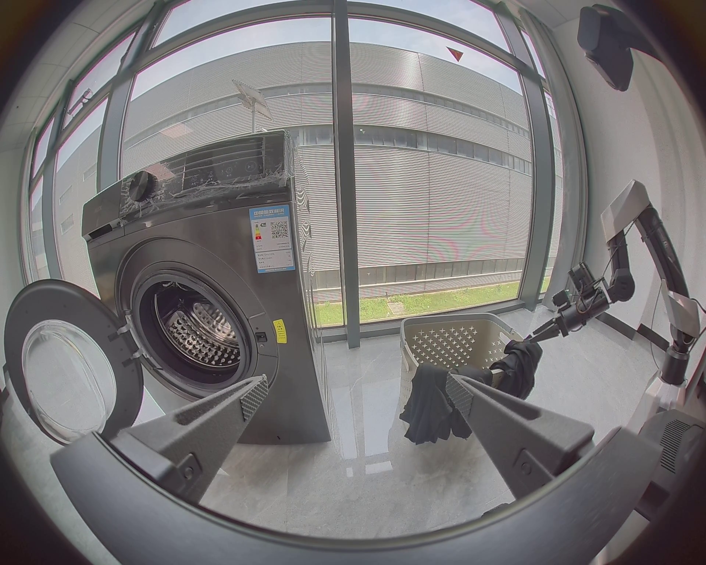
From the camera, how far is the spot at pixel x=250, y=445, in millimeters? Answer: Looks like 482 millimeters.
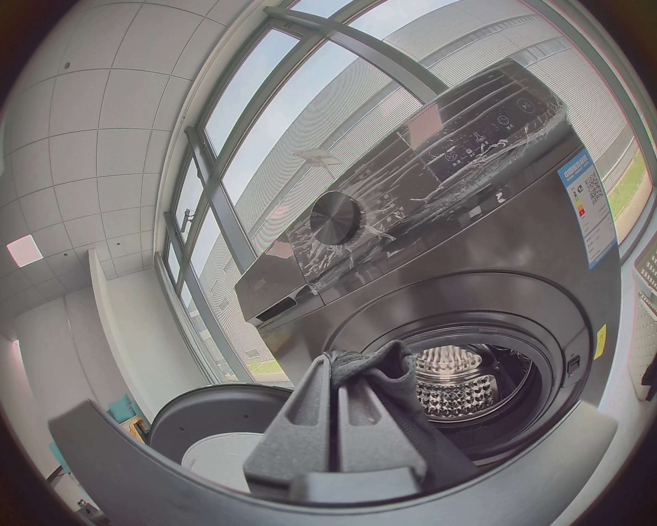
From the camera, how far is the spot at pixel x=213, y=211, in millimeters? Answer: Looks like 1261 millimeters.
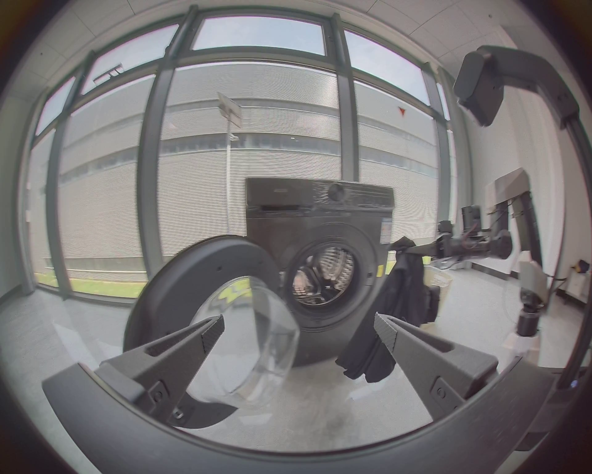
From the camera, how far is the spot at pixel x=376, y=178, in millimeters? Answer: Looks like 1227 millimeters.
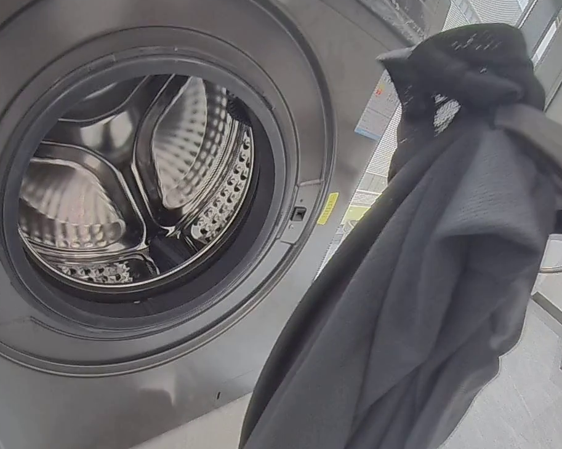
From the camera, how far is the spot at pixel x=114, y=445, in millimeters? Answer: Looks like 451 millimeters.
